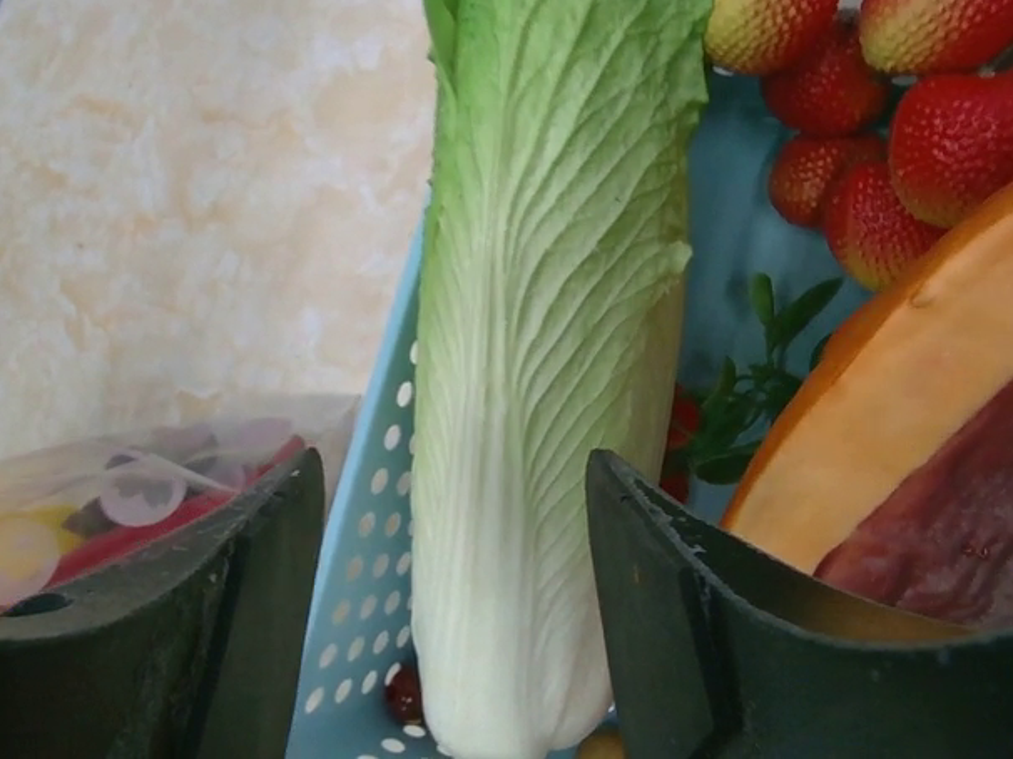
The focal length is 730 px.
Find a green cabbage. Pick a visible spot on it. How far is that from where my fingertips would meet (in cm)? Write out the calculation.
Where the fingertips would meet: at (455, 462), depth ~ 14.9 cm
Green cabbage: at (552, 291), depth ~ 18.0 cm
Forward = object depth - fingertip depth = 18.0 - 14.9 = 3.1 cm
Right of the fingertips ~ 2.3 cm
Down from the fingertips ~ -3.8 cm
Straight-line distance = sqrt(forward**2 + right**2 + down**2) = sqrt(3.1**2 + 2.3**2 + (-3.8)**2) = 5.4 cm
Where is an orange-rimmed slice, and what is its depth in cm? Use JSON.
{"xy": [1002, 408], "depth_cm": 14.6}
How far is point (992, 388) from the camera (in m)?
0.145
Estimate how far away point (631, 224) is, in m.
0.183
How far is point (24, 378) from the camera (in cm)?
42.5
